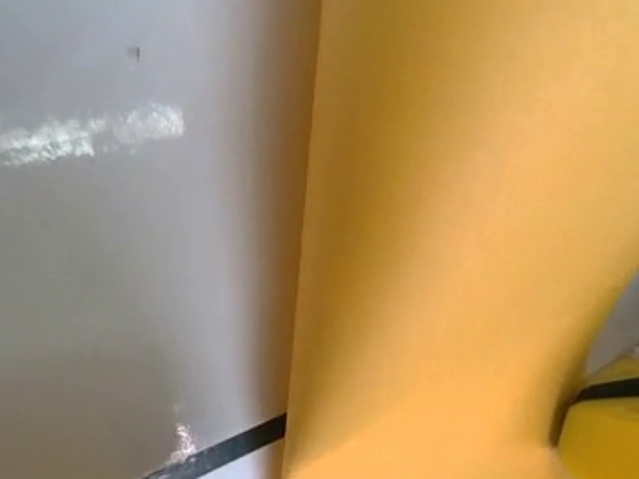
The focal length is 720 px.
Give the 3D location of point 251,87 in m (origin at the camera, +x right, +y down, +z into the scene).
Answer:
(-0.009, -0.020, 0.097)

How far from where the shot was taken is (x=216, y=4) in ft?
0.298

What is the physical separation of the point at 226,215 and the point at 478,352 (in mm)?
58

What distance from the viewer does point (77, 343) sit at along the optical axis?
0.279ft

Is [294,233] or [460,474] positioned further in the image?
[460,474]

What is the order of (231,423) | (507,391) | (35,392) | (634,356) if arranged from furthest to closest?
(634,356)
(507,391)
(231,423)
(35,392)

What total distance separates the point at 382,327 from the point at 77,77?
0.058 metres

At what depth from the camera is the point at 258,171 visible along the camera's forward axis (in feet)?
0.327

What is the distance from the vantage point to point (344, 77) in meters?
0.100

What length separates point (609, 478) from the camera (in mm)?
159

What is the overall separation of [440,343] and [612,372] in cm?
7.6

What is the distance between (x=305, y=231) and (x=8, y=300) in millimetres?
45

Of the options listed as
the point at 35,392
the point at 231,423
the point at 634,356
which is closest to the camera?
the point at 35,392

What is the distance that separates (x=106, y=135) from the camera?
8.3 centimetres

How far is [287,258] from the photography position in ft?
0.349

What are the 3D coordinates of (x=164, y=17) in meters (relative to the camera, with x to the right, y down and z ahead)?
(-0.019, -0.027, 0.086)

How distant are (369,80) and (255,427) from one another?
53 millimetres

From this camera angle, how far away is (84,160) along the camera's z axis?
8.2 centimetres

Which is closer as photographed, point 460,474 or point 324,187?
point 324,187

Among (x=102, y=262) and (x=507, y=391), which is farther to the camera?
(x=507, y=391)

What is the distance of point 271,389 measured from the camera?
108 millimetres

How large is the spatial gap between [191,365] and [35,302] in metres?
0.025

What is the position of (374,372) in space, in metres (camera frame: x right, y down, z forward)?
(0.009, 0.021, 0.115)
